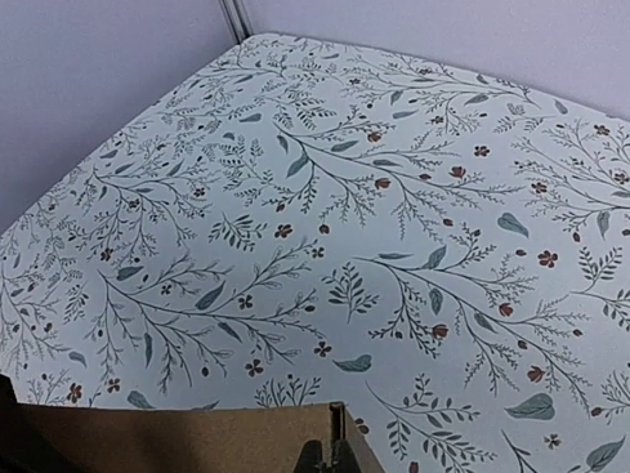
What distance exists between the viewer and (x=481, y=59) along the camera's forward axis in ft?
1.63

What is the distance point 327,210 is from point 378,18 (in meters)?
0.33

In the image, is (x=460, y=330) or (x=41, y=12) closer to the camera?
(x=460, y=330)

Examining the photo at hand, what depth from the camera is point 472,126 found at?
17.39 inches

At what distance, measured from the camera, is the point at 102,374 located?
351 millimetres

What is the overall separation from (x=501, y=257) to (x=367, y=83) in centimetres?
31.2

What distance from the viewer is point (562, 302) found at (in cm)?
29.5

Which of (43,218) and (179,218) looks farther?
(43,218)

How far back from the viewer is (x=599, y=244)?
1.034ft

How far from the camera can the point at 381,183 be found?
0.42 metres

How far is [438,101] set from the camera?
19.04 inches

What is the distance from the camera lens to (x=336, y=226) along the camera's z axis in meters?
0.40

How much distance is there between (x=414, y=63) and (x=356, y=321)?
0.38 metres

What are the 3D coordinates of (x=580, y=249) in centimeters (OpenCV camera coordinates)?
(21.9, 1.1, 31.8)

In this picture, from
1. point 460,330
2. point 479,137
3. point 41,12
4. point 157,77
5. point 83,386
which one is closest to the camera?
point 460,330

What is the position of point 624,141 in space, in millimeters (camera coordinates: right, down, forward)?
(327, -100, 378)

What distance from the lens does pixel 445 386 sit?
28.1cm

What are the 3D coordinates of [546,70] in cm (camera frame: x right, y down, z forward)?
(27.0, -19.3, 43.8)

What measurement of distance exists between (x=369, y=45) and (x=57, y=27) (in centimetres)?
47.4

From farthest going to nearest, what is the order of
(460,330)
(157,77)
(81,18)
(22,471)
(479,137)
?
(157,77) → (81,18) → (479,137) → (460,330) → (22,471)

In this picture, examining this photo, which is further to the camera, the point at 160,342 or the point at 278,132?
the point at 278,132

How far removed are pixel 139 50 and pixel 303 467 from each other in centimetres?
73.3

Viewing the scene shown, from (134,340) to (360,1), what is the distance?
0.52 metres
